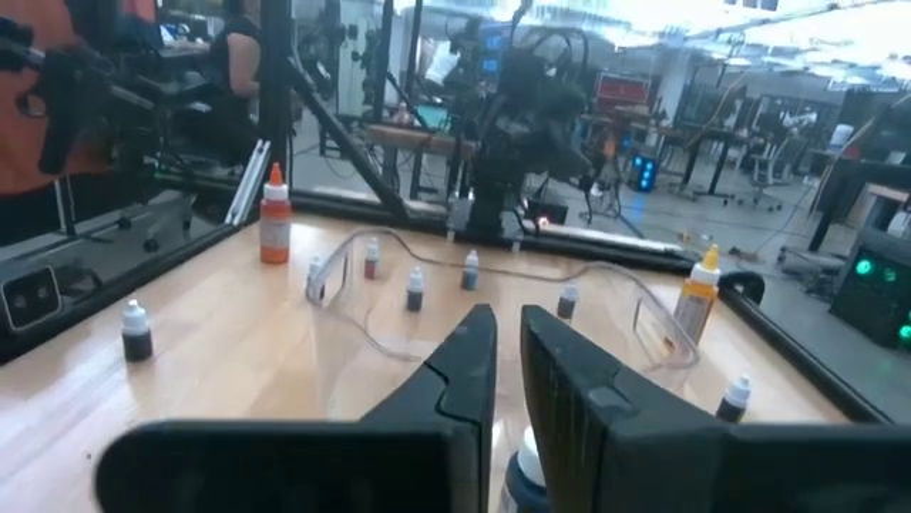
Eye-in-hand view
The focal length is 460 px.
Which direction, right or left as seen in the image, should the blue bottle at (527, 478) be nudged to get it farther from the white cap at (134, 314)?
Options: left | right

right

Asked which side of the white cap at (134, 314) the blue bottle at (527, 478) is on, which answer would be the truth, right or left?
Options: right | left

right

